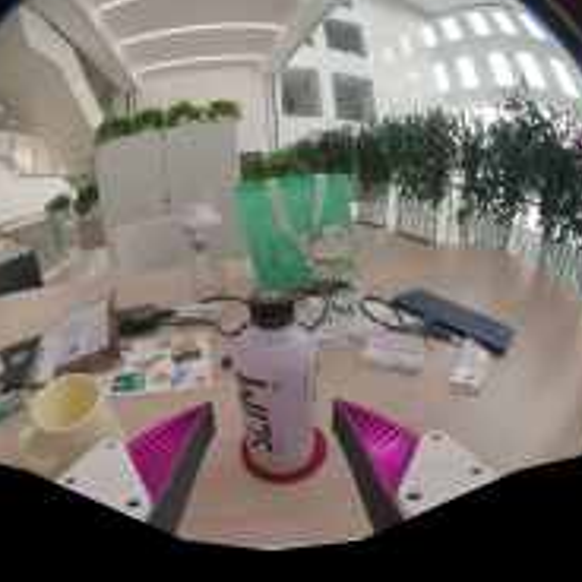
Find the distance between the spot at pixel (387, 292) and the spot at pixel (86, 235). I need it in inches. A rough figure will do. 129 inches.
Is a white bottle in the frame? Yep.
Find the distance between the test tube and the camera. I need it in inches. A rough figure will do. I can't see the test tube here.
Point to a green bag, then give the depth in inches. (298, 226), 23 inches
Does this frame include the round wooden table? Yep.
Tell me which of the red coaster and the spot at pixel (169, 254) sits nearer to the lens. The red coaster.
